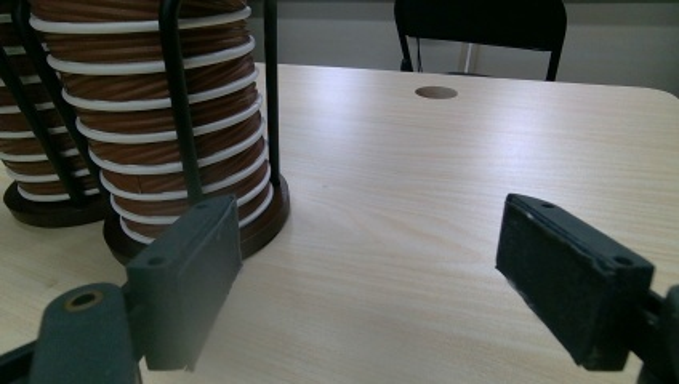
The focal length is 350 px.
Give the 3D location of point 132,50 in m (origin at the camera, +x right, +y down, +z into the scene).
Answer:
(-0.077, -0.053, 0.129)

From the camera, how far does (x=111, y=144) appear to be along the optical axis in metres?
0.152

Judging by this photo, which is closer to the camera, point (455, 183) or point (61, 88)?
point (61, 88)

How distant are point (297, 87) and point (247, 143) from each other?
29.8cm

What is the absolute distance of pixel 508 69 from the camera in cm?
140.6

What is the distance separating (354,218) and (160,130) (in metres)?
0.118

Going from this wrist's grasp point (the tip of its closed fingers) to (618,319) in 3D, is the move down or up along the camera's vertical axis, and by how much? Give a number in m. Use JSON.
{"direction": "down", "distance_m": 0.018}

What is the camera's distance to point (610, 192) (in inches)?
9.11

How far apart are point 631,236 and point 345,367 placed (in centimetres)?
17.9

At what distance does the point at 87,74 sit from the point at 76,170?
10.6cm

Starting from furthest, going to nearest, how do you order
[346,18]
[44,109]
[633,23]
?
[346,18] > [633,23] > [44,109]

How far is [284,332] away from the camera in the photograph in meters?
0.151

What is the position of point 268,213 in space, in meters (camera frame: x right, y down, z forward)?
(-0.041, 0.013, 0.200)

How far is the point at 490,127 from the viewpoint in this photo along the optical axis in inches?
12.93

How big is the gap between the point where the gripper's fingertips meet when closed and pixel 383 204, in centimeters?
11.7

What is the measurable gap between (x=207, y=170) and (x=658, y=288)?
0.220m

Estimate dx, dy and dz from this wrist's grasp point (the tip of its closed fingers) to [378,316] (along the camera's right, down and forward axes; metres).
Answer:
(0.009, 0.049, 0.044)

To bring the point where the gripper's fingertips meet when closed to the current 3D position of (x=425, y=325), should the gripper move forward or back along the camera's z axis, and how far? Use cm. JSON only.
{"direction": "forward", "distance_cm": 3.9}

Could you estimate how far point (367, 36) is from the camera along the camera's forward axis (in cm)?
154.0

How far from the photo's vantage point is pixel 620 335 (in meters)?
0.066

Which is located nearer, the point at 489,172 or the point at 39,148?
the point at 39,148

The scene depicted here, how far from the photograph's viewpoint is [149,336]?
0.218 ft

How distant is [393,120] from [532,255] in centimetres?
27.7

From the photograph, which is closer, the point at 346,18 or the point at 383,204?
the point at 383,204

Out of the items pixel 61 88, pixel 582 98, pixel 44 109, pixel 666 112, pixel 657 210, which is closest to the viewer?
pixel 61 88

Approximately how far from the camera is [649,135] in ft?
0.997

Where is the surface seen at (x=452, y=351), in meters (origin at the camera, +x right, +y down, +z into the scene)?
(0.046, 0.065, 0.141)
